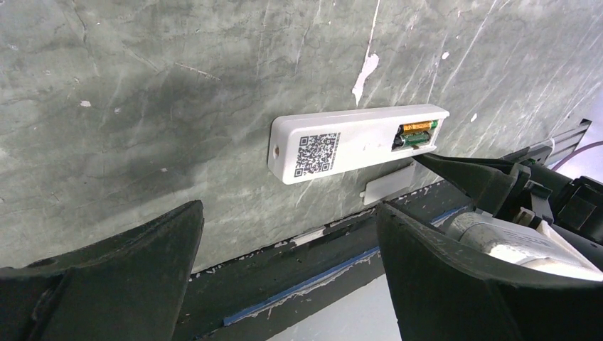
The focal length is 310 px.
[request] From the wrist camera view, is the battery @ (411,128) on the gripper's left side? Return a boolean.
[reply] False
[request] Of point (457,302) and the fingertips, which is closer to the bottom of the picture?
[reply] Point (457,302)
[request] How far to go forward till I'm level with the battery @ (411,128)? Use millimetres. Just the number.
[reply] 84
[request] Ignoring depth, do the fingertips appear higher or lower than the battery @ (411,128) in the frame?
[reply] Lower
